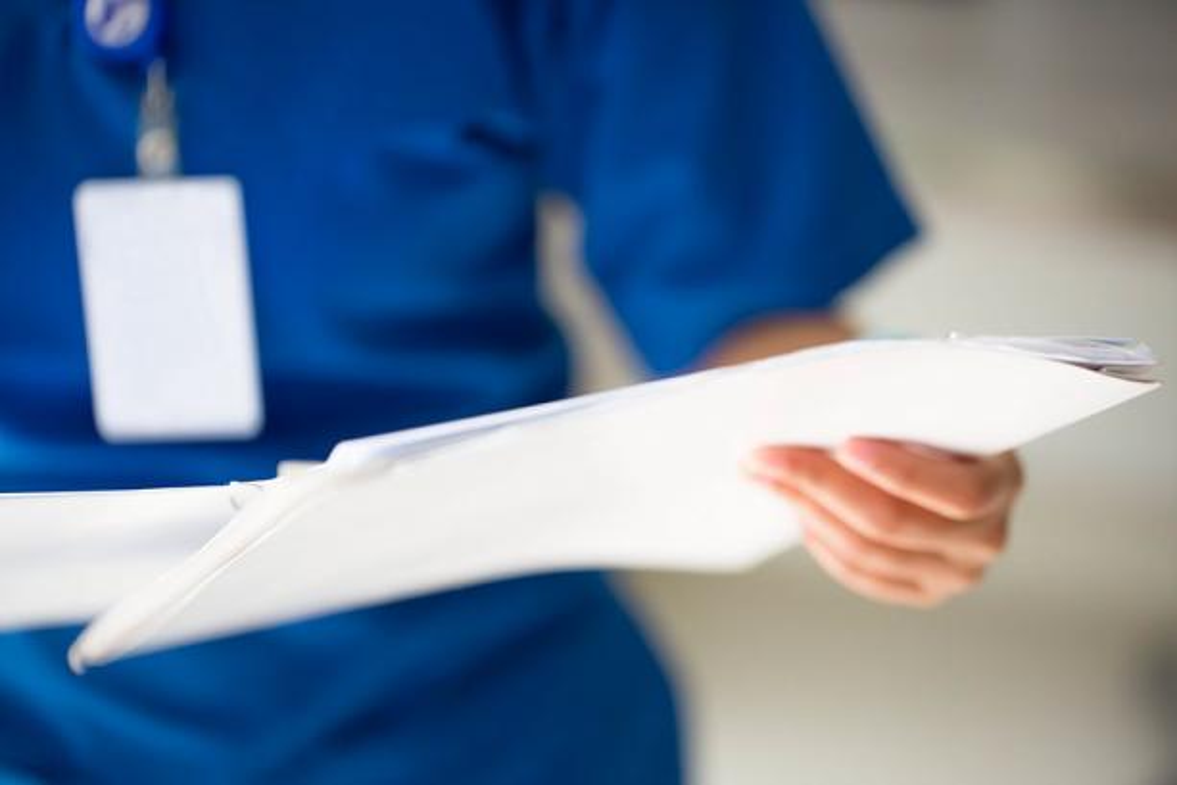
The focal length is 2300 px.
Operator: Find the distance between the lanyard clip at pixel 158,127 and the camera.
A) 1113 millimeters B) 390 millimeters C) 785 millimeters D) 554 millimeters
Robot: C)
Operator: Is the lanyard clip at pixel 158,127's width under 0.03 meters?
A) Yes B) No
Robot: A)
